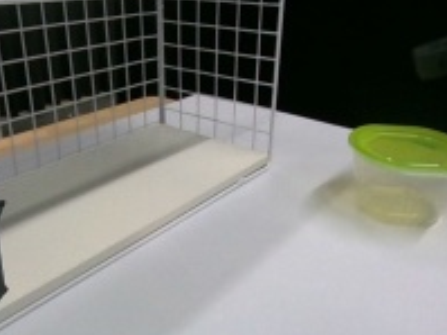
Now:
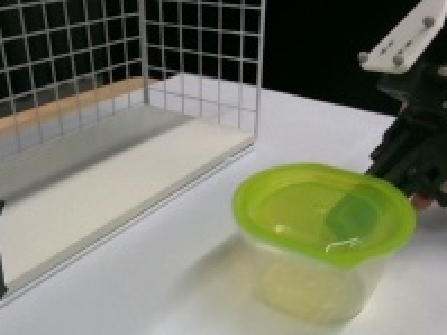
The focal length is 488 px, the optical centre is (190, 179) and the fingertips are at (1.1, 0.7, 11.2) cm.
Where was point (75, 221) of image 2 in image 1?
[91, 236]
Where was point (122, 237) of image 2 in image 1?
[136, 253]
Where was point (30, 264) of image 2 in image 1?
[46, 278]
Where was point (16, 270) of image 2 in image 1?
[33, 284]
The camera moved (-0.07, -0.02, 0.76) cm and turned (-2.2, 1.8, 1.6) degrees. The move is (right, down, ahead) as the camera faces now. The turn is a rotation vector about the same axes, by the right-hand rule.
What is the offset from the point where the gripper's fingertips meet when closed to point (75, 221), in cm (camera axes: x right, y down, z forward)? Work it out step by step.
Match in image 1: (91, 236)
Lens distortion: small
Without the rotation = (91, 236) rotated by (2.2, -1.8, -1.6) degrees = (77, 220)
Shift in x = 77 - 75 = 2 px, too small to triangulate
Estimated depth ~ 36.0 cm
Right of the camera = (x - centre x) * depth / focal length = (75 - 190) * 36.0 / 488 = -8.5 cm
Down from the camera = (y - centre y) * depth / focal length = (221 - 179) * 36.0 / 488 = 3.1 cm
Offset = (right, down, depth) - fingertips = (-8.5, 3.1, 36.0) - (1.1, 0.7, 11.2) = (-9.6, 2.4, 24.8) cm
Between the fingers? no
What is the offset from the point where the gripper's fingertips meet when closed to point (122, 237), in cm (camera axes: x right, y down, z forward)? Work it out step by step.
Match in image 1: (136, 253)
Lens distortion: small
Without the rotation = (136, 253) rotated by (2.2, -1.8, -1.6) degrees = (123, 236)
Shift in x = 123 - 122 = 1 px, too small to triangulate
Estimated depth ~ 36.7 cm
Right of the camera = (x - centre x) * depth / focal length = (122 - 190) * 36.7 / 488 = -5.1 cm
Down from the camera = (y - centre y) * depth / focal length = (237 - 179) * 36.7 / 488 = 4.4 cm
Offset = (right, down, depth) - fingertips = (-5.1, 4.4, 36.7) - (1.1, 0.7, 11.2) = (-6.2, 3.7, 25.5) cm
Between the fingers? no
